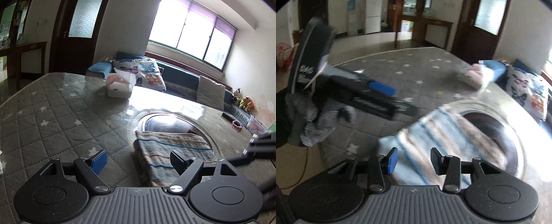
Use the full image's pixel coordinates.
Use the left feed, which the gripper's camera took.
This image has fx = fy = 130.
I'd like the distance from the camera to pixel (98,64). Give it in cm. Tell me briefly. Estimated at 132 centimeters.
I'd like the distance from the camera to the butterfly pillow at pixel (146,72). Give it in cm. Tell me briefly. Estimated at 153 centimeters.
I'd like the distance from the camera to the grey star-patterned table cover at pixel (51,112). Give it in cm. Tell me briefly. Estimated at 28 centimeters.
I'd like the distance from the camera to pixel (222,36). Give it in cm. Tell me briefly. Estimated at 207 centimeters.
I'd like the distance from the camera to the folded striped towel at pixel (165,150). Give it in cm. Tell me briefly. Estimated at 25 centimeters.
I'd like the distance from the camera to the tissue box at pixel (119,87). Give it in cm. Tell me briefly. Estimated at 43 centimeters.
